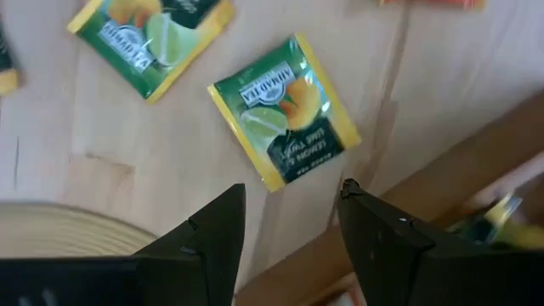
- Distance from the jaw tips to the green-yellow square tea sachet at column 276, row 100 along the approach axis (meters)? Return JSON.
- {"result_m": 0.068}
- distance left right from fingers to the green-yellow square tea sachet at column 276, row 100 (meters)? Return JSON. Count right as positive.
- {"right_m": -0.007}
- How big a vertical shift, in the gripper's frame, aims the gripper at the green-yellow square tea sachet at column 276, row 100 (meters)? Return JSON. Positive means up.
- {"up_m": 0.026}
